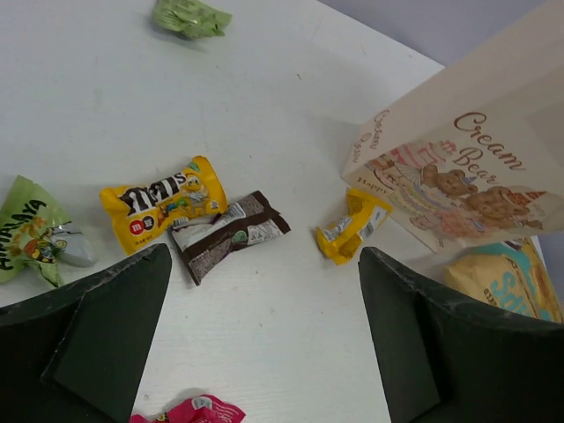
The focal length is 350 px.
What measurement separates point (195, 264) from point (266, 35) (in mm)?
349

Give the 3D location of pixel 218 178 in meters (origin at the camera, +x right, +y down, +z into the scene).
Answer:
(-0.064, -0.041, 0.387)

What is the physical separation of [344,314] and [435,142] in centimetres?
22.5

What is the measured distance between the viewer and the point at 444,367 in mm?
74

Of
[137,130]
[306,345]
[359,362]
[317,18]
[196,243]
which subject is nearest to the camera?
[196,243]

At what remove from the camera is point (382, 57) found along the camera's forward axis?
621 millimetres

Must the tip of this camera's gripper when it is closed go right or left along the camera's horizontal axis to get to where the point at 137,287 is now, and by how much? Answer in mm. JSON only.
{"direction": "left", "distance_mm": 41}

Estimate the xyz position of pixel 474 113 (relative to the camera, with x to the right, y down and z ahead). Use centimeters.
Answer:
(19.5, -9.9, 33.5)

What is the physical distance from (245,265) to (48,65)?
0.908 ft

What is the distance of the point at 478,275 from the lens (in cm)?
46.4

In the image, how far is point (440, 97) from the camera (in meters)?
0.387

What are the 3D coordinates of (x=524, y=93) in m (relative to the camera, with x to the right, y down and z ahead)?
(0.219, -0.106, 0.300)

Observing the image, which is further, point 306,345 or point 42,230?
point 306,345

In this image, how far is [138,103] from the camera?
0.365 meters

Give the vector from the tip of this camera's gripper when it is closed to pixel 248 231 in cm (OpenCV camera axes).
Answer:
(-2.2, 0.0, 20.8)

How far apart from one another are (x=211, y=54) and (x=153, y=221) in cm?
24.6

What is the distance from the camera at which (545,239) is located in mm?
745

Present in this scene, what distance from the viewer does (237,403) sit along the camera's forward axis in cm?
33.0

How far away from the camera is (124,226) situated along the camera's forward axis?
28.7 cm

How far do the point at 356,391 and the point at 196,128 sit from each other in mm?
355

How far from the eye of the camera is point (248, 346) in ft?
1.150

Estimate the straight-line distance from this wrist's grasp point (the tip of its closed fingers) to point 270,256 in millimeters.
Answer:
245

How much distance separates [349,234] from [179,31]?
321mm

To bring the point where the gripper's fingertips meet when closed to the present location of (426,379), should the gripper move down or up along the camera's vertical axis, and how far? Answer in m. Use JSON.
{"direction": "down", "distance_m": 0.023}

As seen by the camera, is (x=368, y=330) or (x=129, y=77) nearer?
(x=129, y=77)

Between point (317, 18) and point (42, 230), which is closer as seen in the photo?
point (42, 230)

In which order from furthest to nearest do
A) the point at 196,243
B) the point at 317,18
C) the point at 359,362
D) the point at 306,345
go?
the point at 317,18 > the point at 359,362 > the point at 306,345 > the point at 196,243
